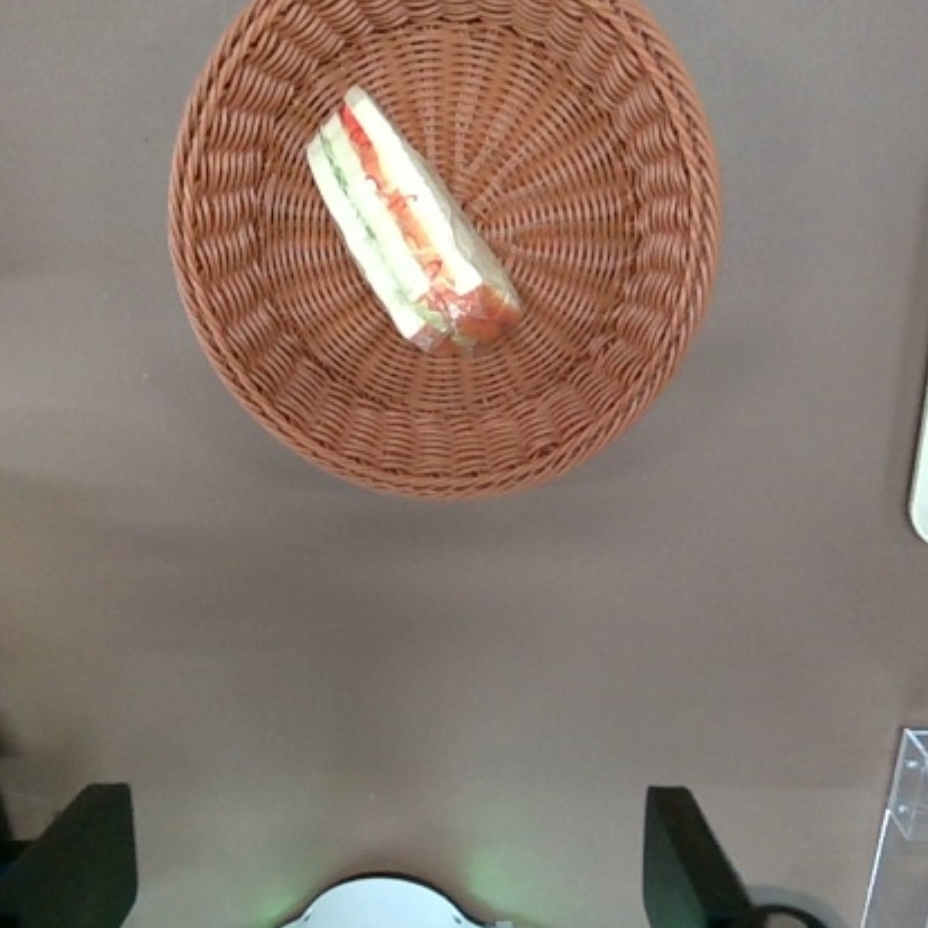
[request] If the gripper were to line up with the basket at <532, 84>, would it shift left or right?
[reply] right
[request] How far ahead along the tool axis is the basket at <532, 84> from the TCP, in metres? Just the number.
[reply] 0.349
